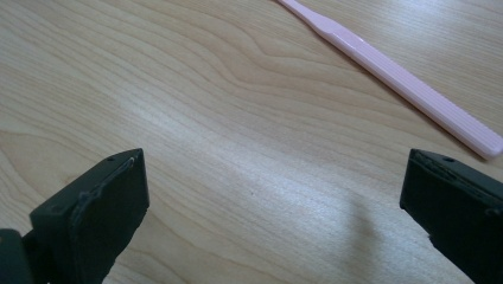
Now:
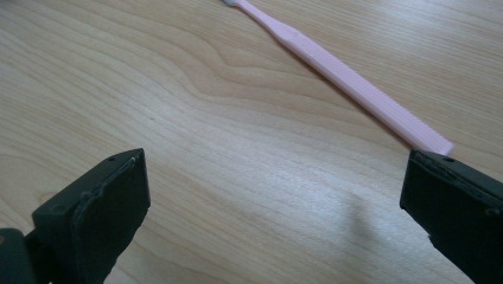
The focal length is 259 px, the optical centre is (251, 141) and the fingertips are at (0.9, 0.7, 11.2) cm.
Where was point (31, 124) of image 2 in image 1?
[57, 105]
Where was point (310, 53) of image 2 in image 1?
[353, 47]
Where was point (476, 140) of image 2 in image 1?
out of view
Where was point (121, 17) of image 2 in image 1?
[152, 2]
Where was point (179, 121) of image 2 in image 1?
[215, 107]
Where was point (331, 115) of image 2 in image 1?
[375, 108]
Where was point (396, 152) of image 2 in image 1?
[444, 147]
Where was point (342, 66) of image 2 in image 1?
[386, 60]
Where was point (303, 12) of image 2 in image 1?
[340, 7]
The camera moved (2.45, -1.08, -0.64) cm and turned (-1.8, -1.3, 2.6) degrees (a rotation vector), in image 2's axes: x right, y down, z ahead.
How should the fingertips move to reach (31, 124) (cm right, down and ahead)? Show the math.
In image 1: (57, 105)
Lens distortion: small
With the camera's turn undone = (57, 105) rotated by (1.8, 1.3, -2.6) degrees = (64, 106)
Disparity in x = 64 - 31 = 33 px
Pixels from centre = 64 - 251 = -187 px
Depth = (focal length * move right - pixels from centre * move ahead) / disparity = (259 * 2.45 - (-187) * (-0.64)) / 33 = (634.55 - 119.68) / 33 = 514.87 / 33 = 15.6 cm
Right of the camera: about -13.4 cm
Down from the camera: about -1.0 cm
From the fingertips = (right, down, depth) - fingertips = (-13.4, -1.0, 15.6) - (0.9, 0.7, 11.2) = (-14.3, -1.7, 4.4) cm
Between the fingers? no
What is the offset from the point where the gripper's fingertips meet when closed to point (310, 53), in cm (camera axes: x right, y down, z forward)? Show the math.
In image 1: (353, 47)
Lens distortion: small
With the camera's turn undone = (353, 47) rotated by (1.8, 1.3, -2.6) degrees = (356, 32)
Disparity in x = 356 - 310 = 46 px
Pixels from centre = 356 - 251 = 105 px
Depth = (focal length * move right - pixels from centre * move ahead) / disparity = (259 * 2.45 - 105 * (-0.64)) / 46 = (634.55 - (-67.2)) / 46 = 701.75 / 46 = 15.3 cm
Right of the camera = (x - centre x) * depth / focal length = (310 - 251) * 15.3 / 259 = 3.5 cm
Down from the camera = (y - centre y) * depth / focal length = (53 - 141) * 15.3 / 259 = -5.2 cm
From the fingertips = (right, down, depth) - fingertips = (3.5, -5.2, 15.3) - (0.9, 0.7, 11.2) = (2.6, -5.9, 4.1) cm
Between the fingers? no
